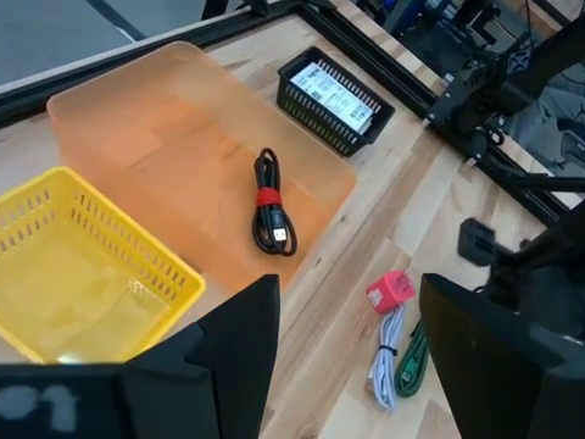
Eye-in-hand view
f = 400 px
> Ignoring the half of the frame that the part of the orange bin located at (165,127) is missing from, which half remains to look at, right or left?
left
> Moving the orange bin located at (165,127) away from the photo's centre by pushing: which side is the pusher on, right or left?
right
